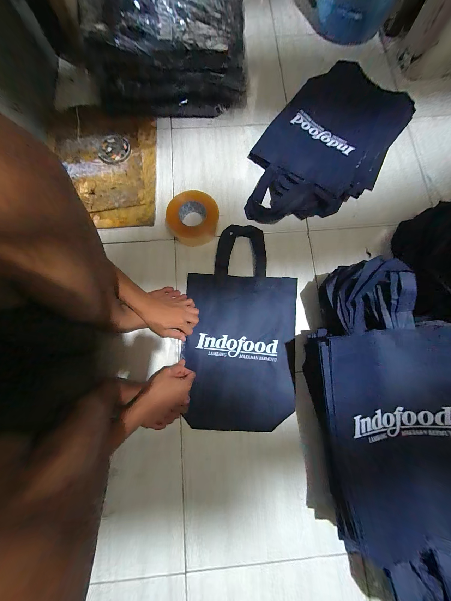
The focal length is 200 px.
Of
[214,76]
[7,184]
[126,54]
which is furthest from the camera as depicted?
[214,76]

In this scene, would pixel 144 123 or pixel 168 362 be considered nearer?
pixel 168 362

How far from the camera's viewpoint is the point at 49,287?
7.07 inches

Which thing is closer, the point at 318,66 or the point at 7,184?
the point at 7,184

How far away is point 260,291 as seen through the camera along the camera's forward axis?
0.56 m

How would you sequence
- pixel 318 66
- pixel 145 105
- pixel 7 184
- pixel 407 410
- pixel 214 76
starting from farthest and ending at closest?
pixel 318 66
pixel 145 105
pixel 214 76
pixel 407 410
pixel 7 184

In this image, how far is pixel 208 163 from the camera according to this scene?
2.104ft

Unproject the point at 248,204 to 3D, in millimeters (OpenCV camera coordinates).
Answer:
(68, -288, 590)

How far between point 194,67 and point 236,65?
0.12m

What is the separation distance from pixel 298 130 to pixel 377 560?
1066mm

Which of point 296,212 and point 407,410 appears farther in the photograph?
point 296,212

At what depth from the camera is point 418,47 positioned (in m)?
0.72

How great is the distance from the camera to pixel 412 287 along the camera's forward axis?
0.43 m

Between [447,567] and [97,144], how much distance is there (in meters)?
1.33

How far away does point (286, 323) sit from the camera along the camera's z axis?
0.55 meters

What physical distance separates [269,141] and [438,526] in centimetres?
102.1

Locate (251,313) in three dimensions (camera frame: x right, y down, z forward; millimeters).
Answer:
(72, 35, 547)

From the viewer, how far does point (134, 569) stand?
17.48 inches

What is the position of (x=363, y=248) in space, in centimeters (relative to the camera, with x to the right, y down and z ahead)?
(42.0, -16.0, 60.4)

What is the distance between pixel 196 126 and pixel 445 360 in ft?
3.10

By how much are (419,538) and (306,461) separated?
21.1cm

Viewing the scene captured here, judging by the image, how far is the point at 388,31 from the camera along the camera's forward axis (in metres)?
0.77

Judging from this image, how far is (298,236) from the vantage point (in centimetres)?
59.3
